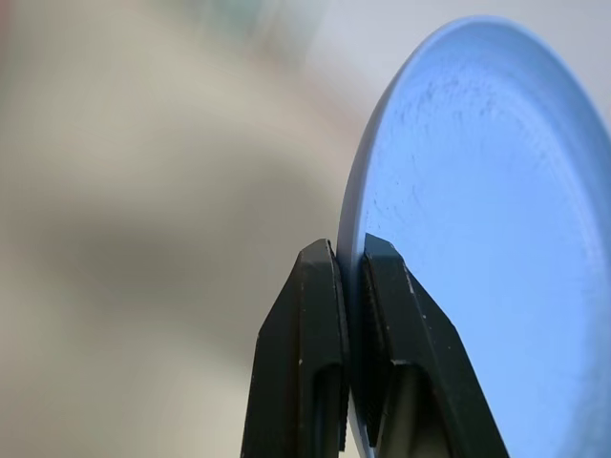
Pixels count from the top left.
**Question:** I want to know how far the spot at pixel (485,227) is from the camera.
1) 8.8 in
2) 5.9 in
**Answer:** 2) 5.9 in

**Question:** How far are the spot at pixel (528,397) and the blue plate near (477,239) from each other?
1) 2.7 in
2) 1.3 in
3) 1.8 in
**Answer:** 1) 2.7 in

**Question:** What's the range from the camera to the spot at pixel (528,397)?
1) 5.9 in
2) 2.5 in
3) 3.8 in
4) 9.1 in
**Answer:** 1) 5.9 in

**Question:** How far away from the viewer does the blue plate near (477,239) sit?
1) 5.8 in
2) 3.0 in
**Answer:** 1) 5.8 in

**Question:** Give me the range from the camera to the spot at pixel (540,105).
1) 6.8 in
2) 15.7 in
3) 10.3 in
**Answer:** 1) 6.8 in

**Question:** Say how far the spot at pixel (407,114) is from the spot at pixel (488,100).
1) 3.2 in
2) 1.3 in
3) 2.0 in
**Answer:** 3) 2.0 in

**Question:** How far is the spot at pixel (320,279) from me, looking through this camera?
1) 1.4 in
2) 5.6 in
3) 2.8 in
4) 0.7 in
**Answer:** 3) 2.8 in

